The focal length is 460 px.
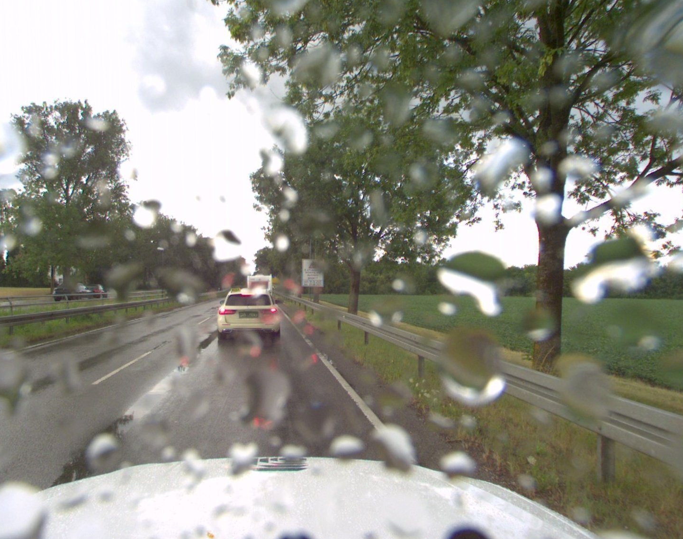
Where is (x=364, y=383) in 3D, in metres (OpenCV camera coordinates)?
(0.29, 1.77, 7.32)

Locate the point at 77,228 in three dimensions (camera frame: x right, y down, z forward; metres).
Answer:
(-31.40, -4.86, 50.05)

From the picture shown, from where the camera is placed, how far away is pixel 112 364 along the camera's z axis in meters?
8.62

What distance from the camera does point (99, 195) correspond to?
190 ft

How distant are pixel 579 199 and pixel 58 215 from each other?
5724cm

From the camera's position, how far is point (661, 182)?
11.2m

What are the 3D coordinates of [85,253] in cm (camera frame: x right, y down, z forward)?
(-3136, -198, 5139)

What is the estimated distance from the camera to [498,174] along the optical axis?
13982mm

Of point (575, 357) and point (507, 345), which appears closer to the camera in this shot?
point (575, 357)

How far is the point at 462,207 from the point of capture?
1637cm

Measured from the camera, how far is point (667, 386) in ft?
47.7

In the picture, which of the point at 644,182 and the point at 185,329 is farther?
the point at 185,329

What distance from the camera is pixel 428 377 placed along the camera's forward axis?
7.59m

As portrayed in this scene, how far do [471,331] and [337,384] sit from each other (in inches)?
905

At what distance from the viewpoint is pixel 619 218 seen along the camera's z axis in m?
13.5

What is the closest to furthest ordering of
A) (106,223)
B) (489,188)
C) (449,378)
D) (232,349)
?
1. (449,378)
2. (232,349)
3. (489,188)
4. (106,223)

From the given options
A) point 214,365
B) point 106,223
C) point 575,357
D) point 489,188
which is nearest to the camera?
point 214,365

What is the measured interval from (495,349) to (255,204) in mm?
17090

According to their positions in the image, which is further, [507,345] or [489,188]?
[507,345]

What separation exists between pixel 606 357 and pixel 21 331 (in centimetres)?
2039

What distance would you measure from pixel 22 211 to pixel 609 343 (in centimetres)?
4920

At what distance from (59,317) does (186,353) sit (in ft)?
25.7

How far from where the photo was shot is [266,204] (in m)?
26.8
